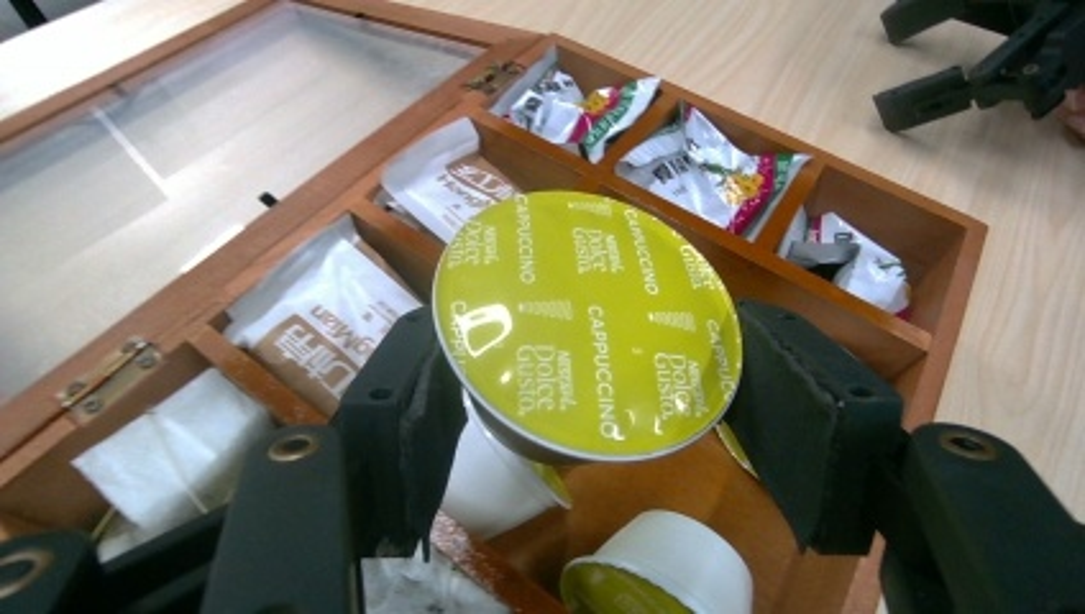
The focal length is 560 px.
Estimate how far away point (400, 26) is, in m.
0.283
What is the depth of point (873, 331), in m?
0.176
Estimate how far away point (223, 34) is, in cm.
30.7
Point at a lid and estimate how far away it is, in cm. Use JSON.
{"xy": [584, 315], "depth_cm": 8.8}
